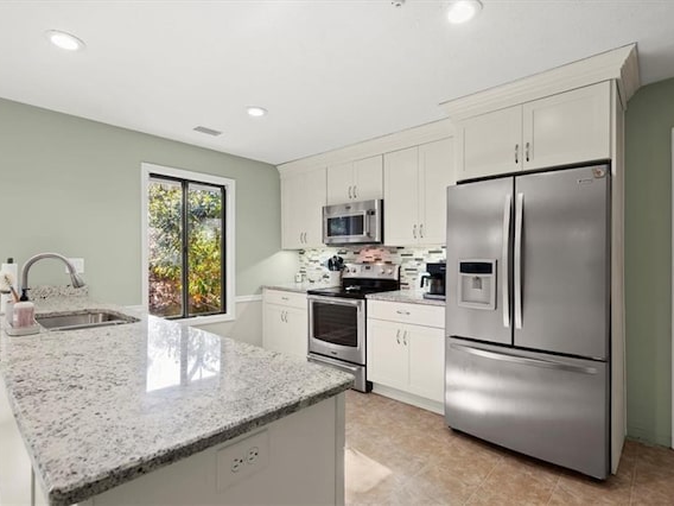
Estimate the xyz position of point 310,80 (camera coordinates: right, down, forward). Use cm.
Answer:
(-18, -113, 250)

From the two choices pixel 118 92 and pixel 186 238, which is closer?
pixel 118 92

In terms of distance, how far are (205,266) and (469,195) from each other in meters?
2.85

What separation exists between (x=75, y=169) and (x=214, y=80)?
1.54m

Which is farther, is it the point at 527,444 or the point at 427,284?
the point at 427,284

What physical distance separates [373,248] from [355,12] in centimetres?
264

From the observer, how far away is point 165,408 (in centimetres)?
85

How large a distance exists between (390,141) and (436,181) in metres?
0.62

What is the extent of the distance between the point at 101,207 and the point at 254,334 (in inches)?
83.8

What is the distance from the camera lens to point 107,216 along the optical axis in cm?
326

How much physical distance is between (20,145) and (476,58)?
325cm

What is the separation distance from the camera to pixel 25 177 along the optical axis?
2.82 meters

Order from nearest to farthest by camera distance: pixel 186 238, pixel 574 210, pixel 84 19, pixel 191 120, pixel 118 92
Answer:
pixel 84 19 → pixel 574 210 → pixel 118 92 → pixel 191 120 → pixel 186 238

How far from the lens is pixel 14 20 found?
1.85m

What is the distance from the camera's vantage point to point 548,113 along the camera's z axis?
2414 millimetres

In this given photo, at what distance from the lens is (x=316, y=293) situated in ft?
12.9

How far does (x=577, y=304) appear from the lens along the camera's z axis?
7.24 feet

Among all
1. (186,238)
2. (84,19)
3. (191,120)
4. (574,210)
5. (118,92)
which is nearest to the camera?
(84,19)

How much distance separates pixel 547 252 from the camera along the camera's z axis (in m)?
2.30

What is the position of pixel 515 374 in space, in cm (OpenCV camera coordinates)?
(111, 76, 241)

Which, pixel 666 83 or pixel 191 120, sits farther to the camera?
pixel 191 120

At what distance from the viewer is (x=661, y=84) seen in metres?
2.59

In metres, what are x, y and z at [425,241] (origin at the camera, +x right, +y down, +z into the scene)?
(0.79, -0.10, 3.43)
